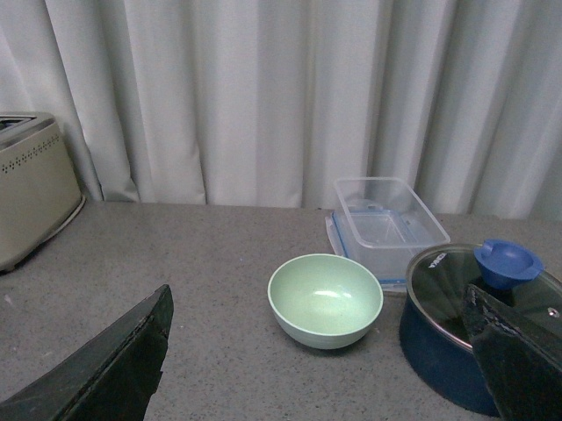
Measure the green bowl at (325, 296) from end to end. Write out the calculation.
Real size ≈ 13.1 cm
Edge pixels: (270, 301), (382, 301)
Size in the image = 382 - 270 = 112 px
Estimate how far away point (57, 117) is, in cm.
62.1
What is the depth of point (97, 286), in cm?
51.0
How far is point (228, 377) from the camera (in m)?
0.380
